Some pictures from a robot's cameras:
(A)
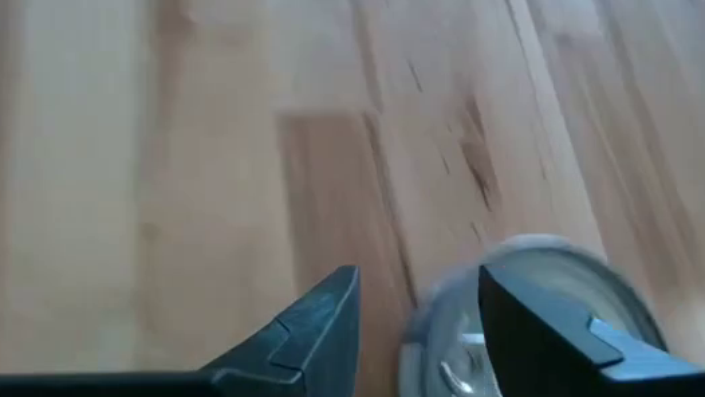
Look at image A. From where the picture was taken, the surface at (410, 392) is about 146 mm away.
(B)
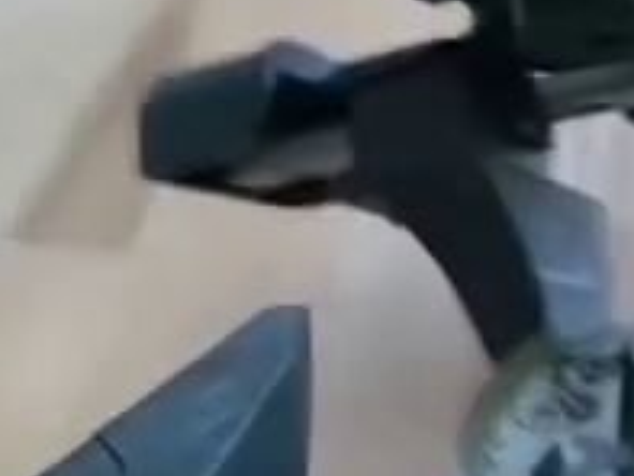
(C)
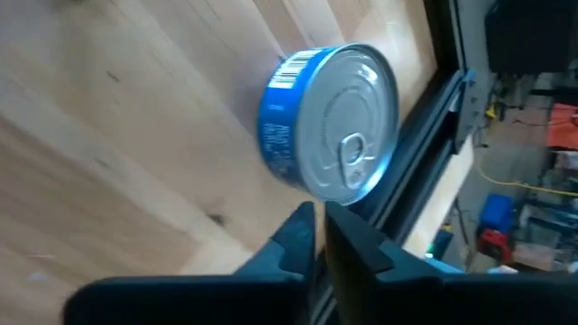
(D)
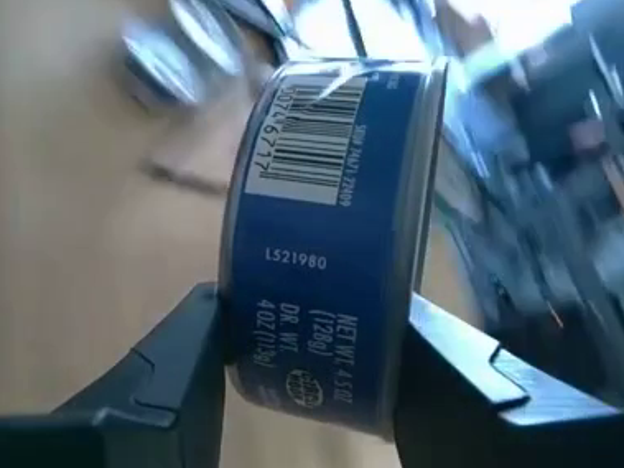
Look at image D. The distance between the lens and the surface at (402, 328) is 88 mm.
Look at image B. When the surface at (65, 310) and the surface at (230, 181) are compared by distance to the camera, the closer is the surface at (230, 181).
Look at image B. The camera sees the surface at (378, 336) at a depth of 231 mm.
